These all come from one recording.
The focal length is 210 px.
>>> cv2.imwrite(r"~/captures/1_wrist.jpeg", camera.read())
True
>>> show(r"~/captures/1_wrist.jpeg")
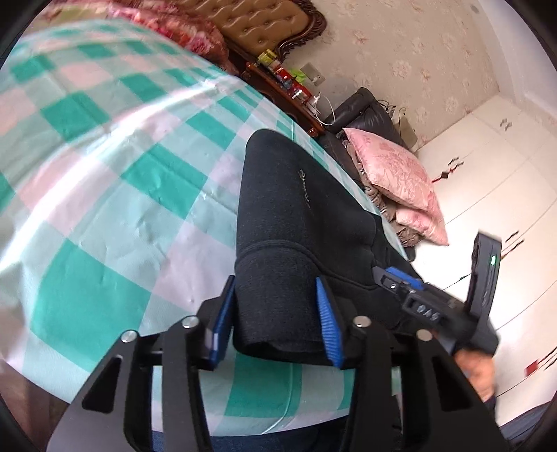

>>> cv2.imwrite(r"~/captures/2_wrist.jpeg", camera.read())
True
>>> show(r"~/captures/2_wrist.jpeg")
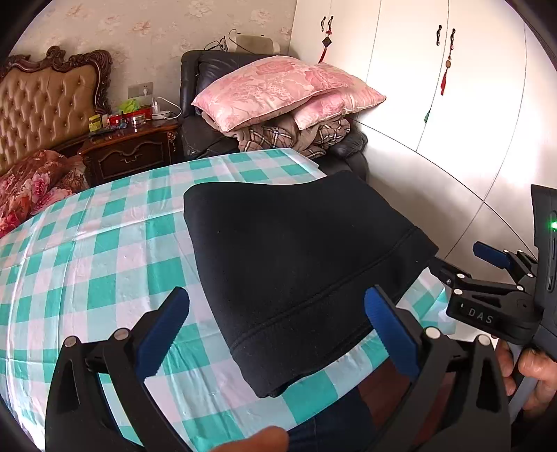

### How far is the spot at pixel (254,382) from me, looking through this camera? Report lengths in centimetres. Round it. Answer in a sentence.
Measured from the camera, the spot at pixel (254,382) is 16 centimetres away.

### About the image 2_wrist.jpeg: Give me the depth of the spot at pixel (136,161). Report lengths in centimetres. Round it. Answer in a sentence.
The spot at pixel (136,161) has a depth from the camera of 81 centimetres.

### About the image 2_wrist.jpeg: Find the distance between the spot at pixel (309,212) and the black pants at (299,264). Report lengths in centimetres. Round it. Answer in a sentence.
From the spot at pixel (309,212) to the black pants at (299,264) it is 10 centimetres.

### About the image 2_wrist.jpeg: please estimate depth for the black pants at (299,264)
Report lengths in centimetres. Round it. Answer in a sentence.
The camera is separated from the black pants at (299,264) by 25 centimetres.

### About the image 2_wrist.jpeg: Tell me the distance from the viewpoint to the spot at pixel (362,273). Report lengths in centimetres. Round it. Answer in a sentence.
The range from the camera to the spot at pixel (362,273) is 25 centimetres.

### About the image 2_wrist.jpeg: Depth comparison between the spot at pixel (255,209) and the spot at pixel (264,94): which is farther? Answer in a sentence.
Between the spot at pixel (255,209) and the spot at pixel (264,94), the object deeper in the scene is the spot at pixel (264,94).

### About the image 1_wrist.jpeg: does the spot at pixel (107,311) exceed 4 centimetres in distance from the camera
Yes

